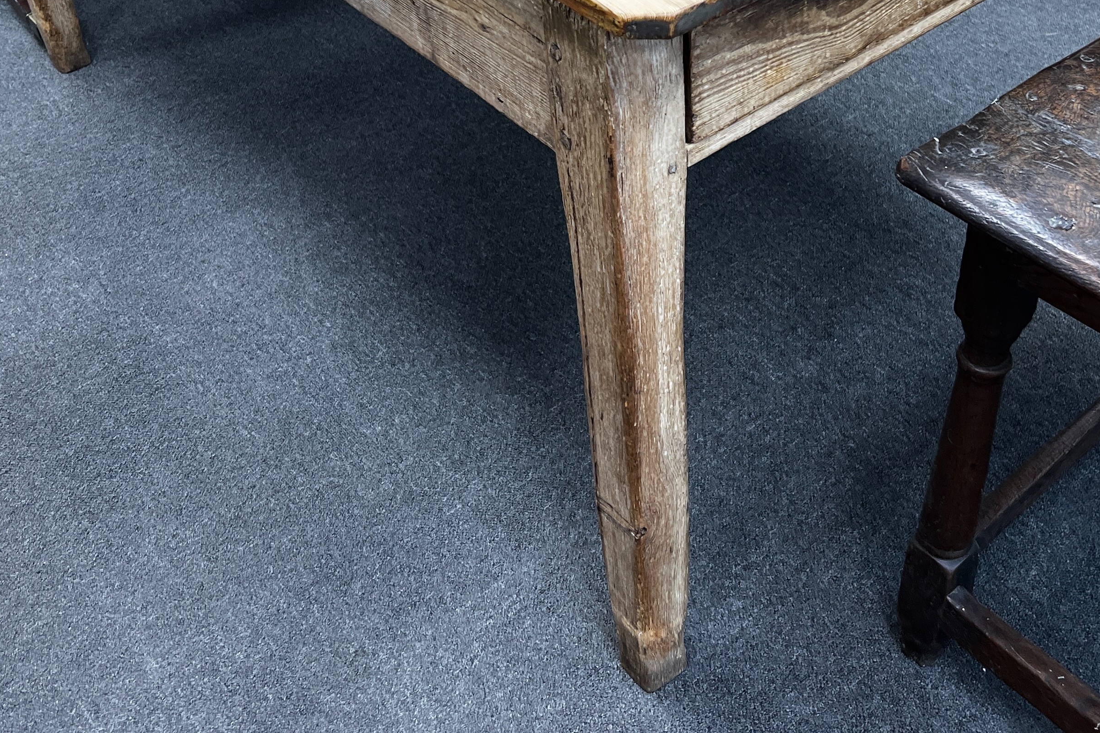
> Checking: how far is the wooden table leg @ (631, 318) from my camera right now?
About 1.81m
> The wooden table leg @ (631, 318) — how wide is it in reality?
About 0.10m
